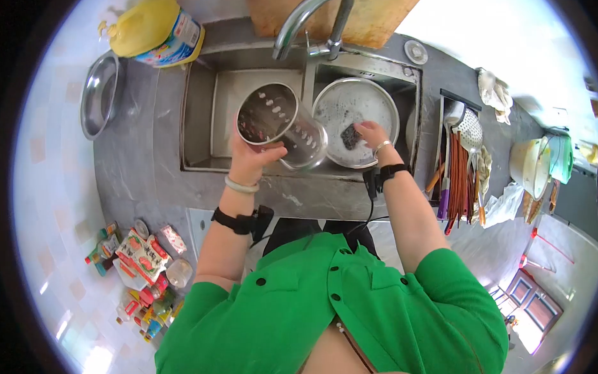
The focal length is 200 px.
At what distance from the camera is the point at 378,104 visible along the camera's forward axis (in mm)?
585

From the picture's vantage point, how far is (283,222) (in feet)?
2.26

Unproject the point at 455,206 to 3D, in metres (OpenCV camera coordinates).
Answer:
(0.468, 0.058, 0.453)

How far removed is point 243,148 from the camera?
0.963 feet

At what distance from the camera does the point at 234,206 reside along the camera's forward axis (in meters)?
0.33

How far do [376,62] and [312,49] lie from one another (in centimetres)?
20.4

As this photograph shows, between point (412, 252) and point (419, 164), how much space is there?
0.35 meters

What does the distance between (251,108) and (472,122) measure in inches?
23.64

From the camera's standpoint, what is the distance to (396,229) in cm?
34.3

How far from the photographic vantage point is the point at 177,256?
629mm

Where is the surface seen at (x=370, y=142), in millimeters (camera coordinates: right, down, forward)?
(181, -113, 471)

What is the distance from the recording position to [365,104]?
59.0cm

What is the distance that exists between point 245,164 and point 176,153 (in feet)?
1.23

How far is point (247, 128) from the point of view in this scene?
0.30 metres

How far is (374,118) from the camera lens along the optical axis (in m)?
0.60

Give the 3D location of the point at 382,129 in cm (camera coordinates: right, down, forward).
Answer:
(20.7, -14.5, 45.0)
